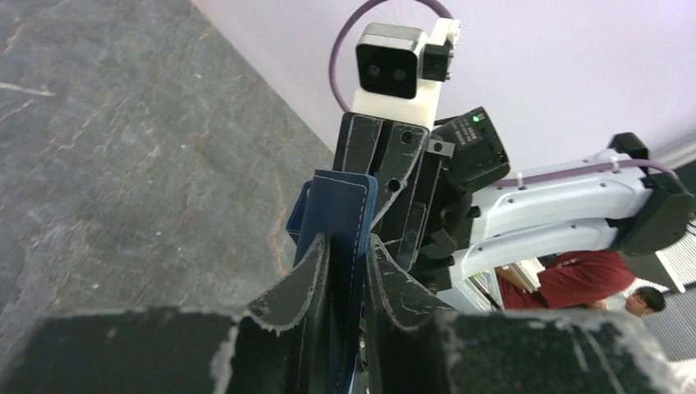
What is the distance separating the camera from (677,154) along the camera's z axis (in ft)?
2.087

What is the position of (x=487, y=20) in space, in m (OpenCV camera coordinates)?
(0.218, -0.289, 0.575)

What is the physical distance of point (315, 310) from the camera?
0.082 metres

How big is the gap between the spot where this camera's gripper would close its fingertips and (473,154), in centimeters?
18.4

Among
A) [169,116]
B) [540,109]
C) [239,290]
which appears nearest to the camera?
[239,290]

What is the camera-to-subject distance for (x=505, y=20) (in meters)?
0.570

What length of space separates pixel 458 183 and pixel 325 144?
1.401ft

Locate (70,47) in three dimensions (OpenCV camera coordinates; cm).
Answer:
(-29.2, -15.5, 36.1)

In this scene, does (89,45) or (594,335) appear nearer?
(594,335)

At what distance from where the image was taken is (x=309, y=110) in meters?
0.690

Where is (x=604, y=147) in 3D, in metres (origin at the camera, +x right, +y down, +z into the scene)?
(0.476, -0.096, 0.667)

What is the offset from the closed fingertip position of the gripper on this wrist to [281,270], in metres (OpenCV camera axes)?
(-0.086, 0.069, 0.279)

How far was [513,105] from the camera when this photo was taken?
0.643 m

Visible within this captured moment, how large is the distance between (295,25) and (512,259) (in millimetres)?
517

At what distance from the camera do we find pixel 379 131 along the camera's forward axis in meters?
0.232

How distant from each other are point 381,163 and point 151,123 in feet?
0.979

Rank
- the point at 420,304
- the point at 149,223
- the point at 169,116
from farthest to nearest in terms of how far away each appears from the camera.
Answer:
the point at 169,116
the point at 149,223
the point at 420,304

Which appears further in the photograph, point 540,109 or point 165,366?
point 540,109

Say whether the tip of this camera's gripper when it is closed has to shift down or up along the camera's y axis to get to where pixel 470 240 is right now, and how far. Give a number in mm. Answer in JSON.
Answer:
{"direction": "down", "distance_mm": 26}

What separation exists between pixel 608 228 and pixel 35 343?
474mm

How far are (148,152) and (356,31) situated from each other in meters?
0.408

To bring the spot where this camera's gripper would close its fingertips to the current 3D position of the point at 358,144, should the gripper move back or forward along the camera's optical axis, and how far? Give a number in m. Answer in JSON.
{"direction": "forward", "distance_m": 0.084}

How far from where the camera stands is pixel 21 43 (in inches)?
12.81

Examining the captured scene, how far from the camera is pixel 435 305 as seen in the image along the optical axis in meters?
0.078

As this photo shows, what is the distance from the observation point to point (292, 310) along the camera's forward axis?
7.6 centimetres

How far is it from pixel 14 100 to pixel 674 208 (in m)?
0.610

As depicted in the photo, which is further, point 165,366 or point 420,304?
point 420,304
